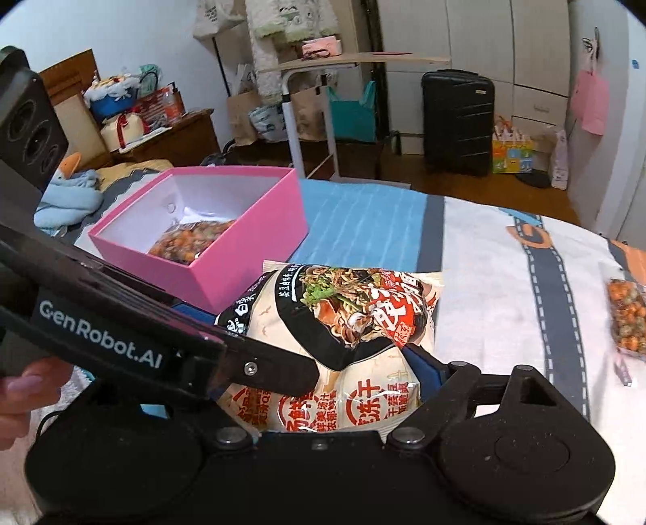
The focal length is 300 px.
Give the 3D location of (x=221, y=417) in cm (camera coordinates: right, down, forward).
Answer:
(-2.3, 3.3, 6.4)

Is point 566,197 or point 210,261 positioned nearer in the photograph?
point 210,261

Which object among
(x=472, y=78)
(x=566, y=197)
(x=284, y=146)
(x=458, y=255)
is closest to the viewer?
(x=458, y=255)

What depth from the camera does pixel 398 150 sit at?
161.4 centimetres

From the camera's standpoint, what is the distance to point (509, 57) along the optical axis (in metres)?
0.97

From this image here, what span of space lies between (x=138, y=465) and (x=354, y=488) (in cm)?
4.0

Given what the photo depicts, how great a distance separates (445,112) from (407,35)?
47.0 centimetres

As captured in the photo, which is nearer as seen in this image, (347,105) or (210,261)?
(210,261)

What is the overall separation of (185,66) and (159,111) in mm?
498

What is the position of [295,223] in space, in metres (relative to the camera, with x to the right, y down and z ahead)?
(-0.031, -0.078, 0.411)

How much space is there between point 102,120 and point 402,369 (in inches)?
55.36

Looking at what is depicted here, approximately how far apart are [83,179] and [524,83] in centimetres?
199.1

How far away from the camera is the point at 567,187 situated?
116.8 cm

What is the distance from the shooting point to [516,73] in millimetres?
1019

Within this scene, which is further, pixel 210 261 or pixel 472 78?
pixel 472 78

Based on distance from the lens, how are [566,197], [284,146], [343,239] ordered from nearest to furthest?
[343,239] → [566,197] → [284,146]

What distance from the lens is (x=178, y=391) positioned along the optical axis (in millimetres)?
67

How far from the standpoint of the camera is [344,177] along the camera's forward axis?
56.57 inches

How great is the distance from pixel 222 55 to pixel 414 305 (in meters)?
1.99

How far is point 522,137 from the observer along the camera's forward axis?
1208mm

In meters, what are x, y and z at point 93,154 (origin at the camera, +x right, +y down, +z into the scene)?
(-0.924, -0.517, 0.895)

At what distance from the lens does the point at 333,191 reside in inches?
20.80

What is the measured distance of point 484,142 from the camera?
3.936ft
